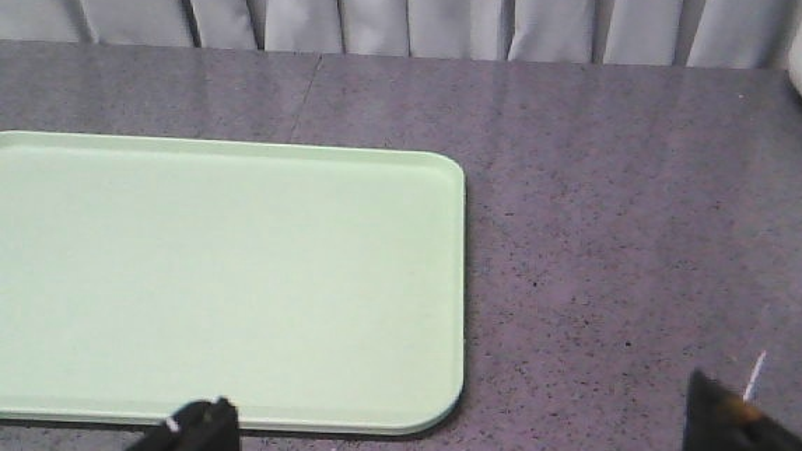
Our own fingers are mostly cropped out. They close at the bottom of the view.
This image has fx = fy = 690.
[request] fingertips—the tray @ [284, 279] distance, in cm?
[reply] About 32.3 centimeters.
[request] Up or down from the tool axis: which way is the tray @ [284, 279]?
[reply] Down.
